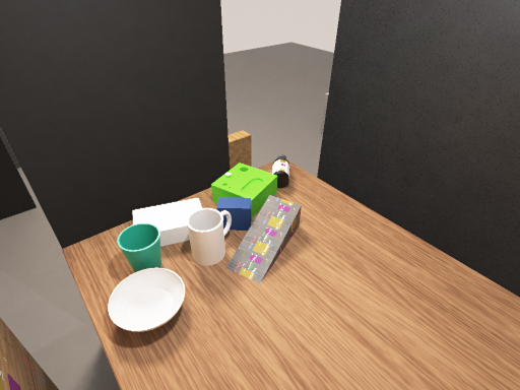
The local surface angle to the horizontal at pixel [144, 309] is 0 deg.
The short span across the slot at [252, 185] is 0.033 metres.
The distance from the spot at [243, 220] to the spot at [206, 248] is 0.130 metres.
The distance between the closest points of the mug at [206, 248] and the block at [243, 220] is 0.016 metres.
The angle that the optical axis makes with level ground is 37 deg.
